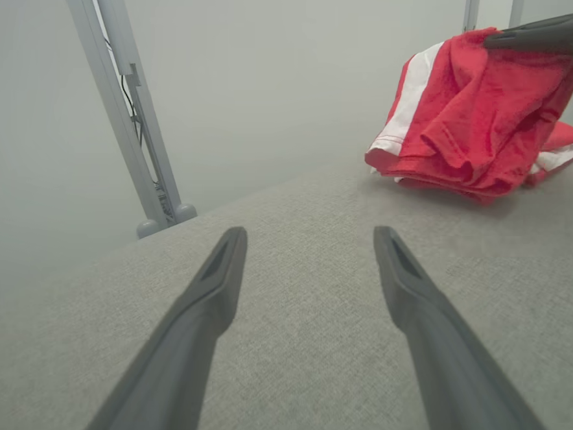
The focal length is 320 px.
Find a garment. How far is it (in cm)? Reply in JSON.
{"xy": [481, 101], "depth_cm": 26.8}
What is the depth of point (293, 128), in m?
0.732
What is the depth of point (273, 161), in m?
0.729
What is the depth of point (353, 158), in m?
0.428
